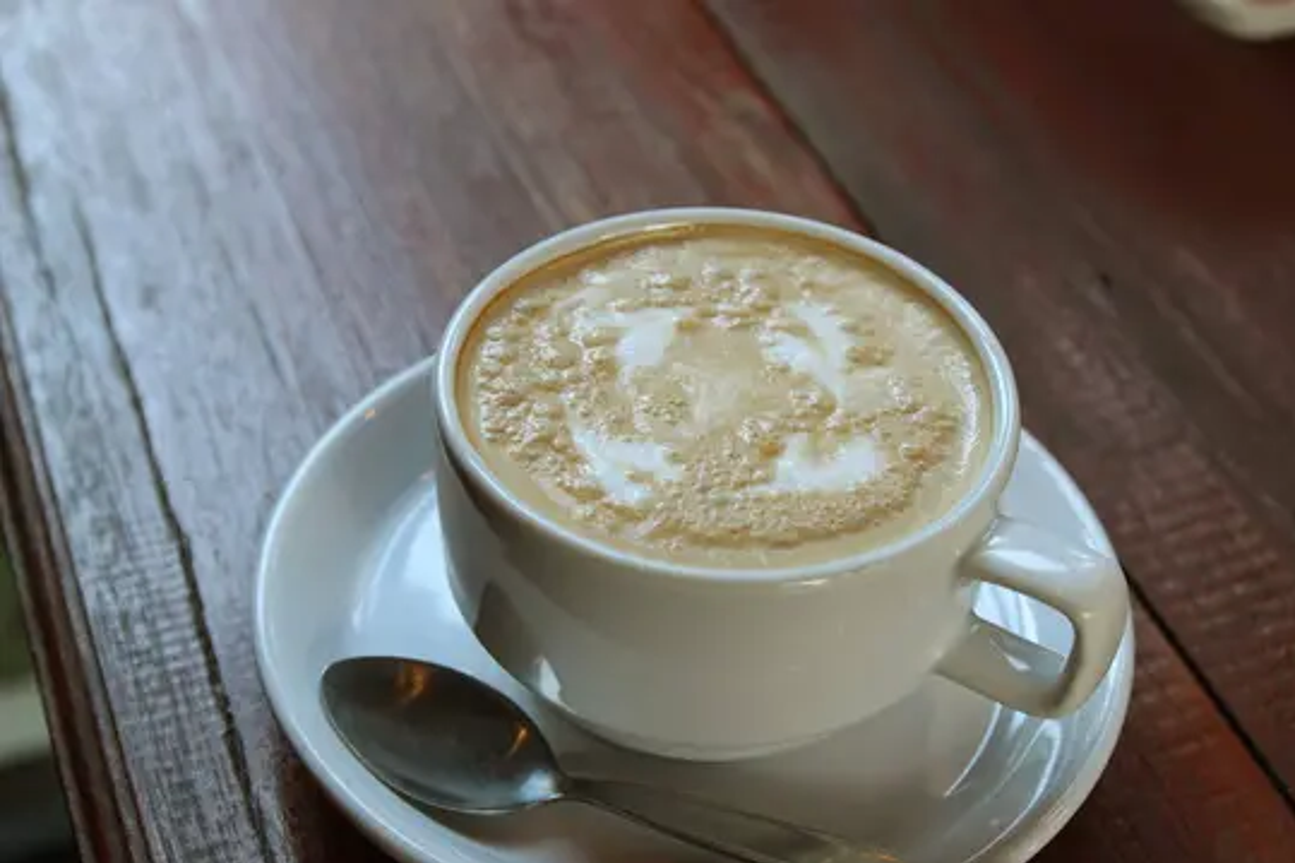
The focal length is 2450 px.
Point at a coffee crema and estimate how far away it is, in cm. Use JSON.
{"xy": [726, 400], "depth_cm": 41.0}
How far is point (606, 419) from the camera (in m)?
0.41
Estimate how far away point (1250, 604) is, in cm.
45.4
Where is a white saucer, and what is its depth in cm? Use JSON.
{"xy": [601, 859], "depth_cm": 39.5}
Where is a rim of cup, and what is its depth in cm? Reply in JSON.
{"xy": [726, 217], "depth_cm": 44.7}
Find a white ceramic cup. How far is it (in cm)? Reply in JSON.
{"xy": [762, 621], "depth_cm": 37.7}
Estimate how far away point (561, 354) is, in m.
0.42
